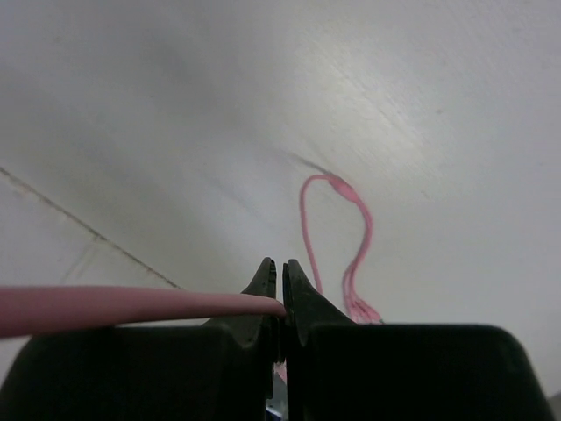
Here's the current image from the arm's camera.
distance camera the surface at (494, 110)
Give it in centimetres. About 31.1 centimetres.
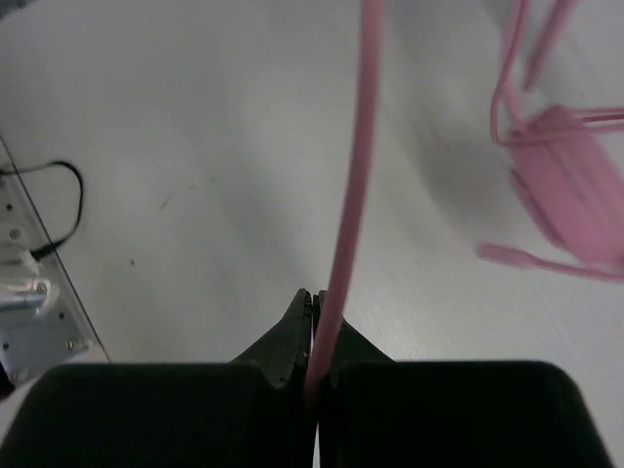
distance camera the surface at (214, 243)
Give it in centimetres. About 37.2 centimetres.
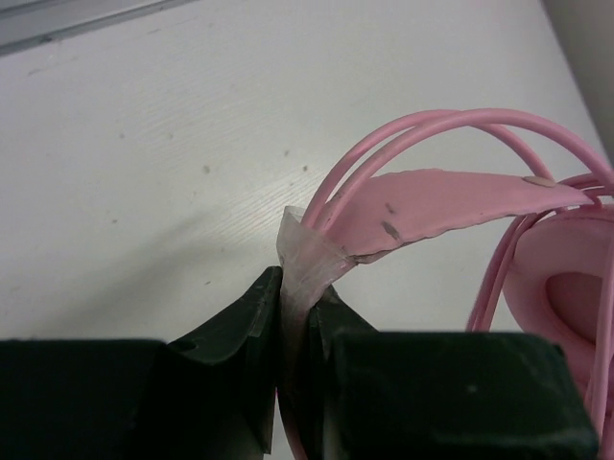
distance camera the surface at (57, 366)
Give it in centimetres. About 3.2 centimetres.
